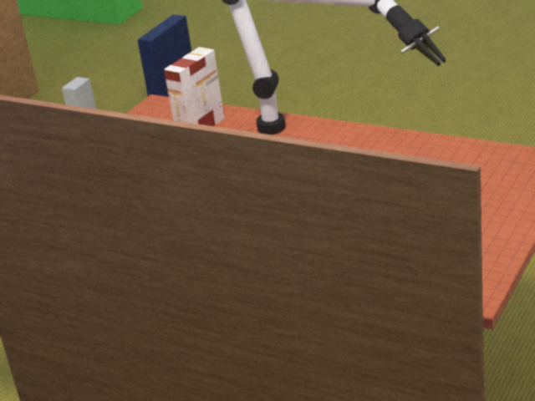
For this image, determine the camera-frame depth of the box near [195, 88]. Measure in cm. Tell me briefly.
306 cm or so.
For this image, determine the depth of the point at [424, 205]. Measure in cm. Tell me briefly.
207 cm or so.
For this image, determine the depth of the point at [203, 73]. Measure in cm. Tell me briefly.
308 cm or so.
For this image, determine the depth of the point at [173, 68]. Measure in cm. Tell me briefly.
301 cm or so.
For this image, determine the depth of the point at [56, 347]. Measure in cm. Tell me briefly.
288 cm or so.
